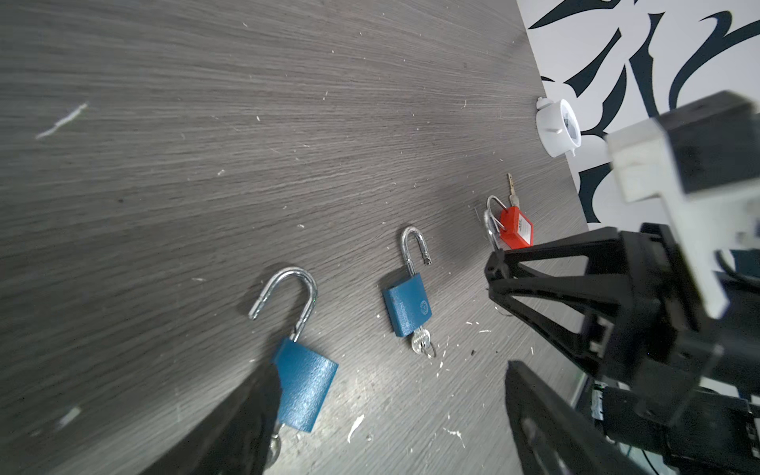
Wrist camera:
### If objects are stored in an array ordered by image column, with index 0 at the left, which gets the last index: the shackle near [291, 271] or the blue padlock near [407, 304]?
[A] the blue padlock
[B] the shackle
[A] the blue padlock

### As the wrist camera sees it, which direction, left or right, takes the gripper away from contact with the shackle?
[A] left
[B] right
[B] right

